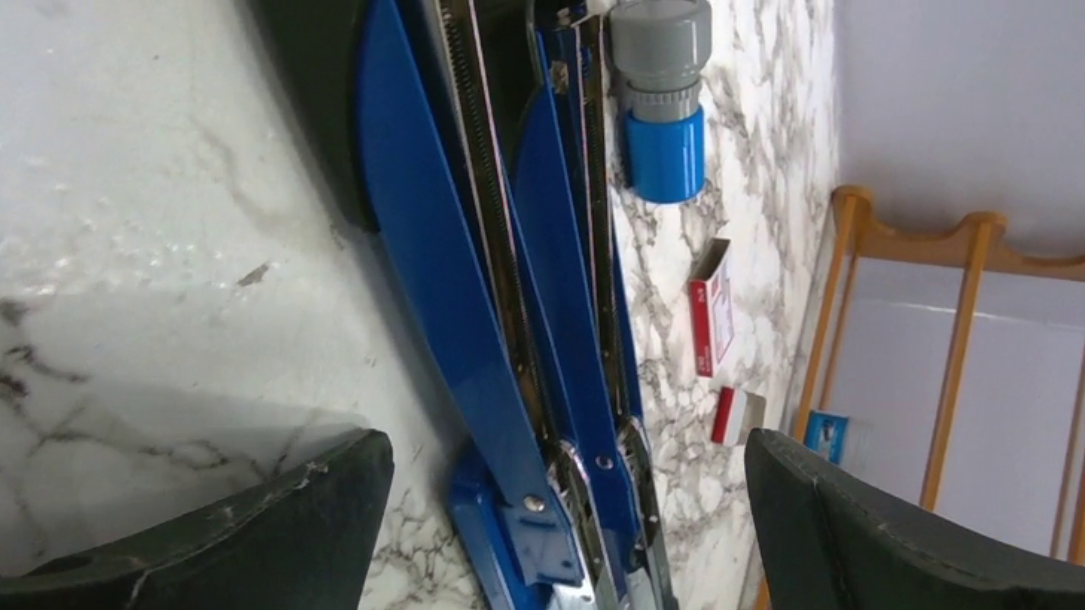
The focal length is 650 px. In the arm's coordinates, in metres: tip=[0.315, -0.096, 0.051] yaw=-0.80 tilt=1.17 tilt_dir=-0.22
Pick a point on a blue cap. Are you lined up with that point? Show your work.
Blue cap: pixel (666, 145)
Where the gripper would land if lowered vertically: (512, 430)
Gap right in the picture ≈ 0.104 m
Gap up in the picture ≈ 0.064 m
Picture right, in the arm's axes = (cos(yaw), sin(yaw)) = (cos(-0.80), sin(-0.80)) = (0.697, -0.717)
Picture up, in the arm's axes = (-sin(yaw), cos(yaw)) = (0.717, 0.697)
Move = gap right × picture right + gap up × picture up = 0.104 × (0.697, -0.717) + 0.064 × (0.717, 0.697) = (0.118, -0.030) m
New position = tip + move = (0.315, -0.096) + (0.118, -0.030) = (0.433, -0.126) m
Length of the move = √(0.118² + (-0.030)²) = 0.122 m
Lined up (within 0.02 m)? 0.122 ≥ 0.02, so no
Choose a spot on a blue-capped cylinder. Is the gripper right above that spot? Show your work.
Blue-capped cylinder: pixel (661, 26)
Where the gripper would land if lowered vertically: (512, 430)
Gap right in the picture ≈ 0.088 m
Gap up in the picture ≈ 0.099 m
Picture right, in the arm's axes = (cos(yaw), sin(yaw)) = (cos(-0.80), sin(-0.80)) = (0.697, -0.717)
Picture up, in the arm's axes = (-sin(yaw), cos(yaw)) = (0.717, 0.697)
Move = gap right × picture right + gap up × picture up = 0.088 × (0.697, -0.717) + 0.099 × (0.717, 0.697) = (0.132, 0.006) m
New position = tip + move = (0.315, -0.096) + (0.132, 0.006) = (0.447, -0.090) m
Length of the move = √(0.132² + 0.006²) = 0.132 m
Lined up (within 0.02 m)? 0.132 ≥ 0.02, so no
